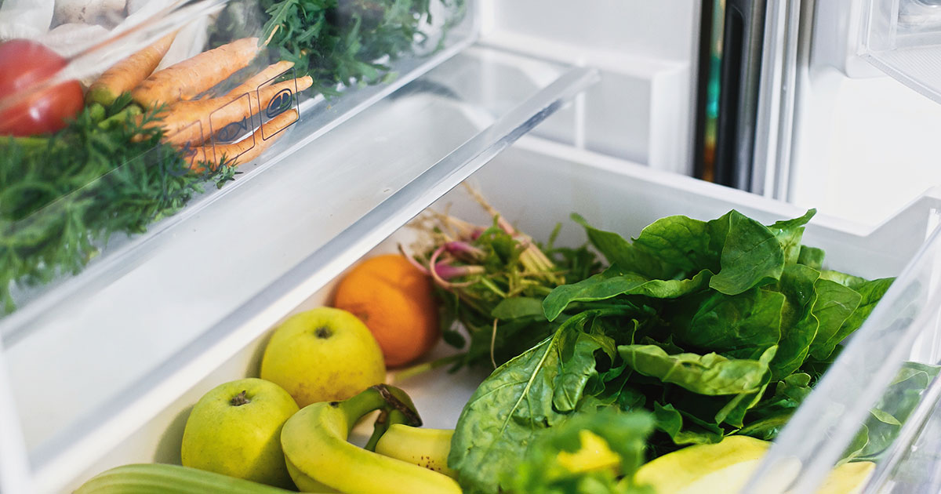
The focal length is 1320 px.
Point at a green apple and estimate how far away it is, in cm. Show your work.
Pixel: (323, 357)
Opposite edges: (262, 357), (381, 357)
Size in pixels = 381 − 262 = 119 px
Physical size ≈ 7.6 cm
Distance = focal length × physical size / size in pixels = 1320 × 7.6 / 119 = 84.3 cm
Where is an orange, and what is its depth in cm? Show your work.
Pixel: (392, 306)
Opposite edges: (361, 263), (425, 351)
Size in pixels = √((425 − 361)² + (351 − 263)²) = 109 px
Physical size ≈ 7.5 cm
Distance = focal length × physical size / size in pixels = 1320 × 7.5 / 109 = 90.8 cm
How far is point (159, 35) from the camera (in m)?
0.688
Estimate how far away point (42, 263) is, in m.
0.641
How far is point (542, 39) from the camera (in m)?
0.996
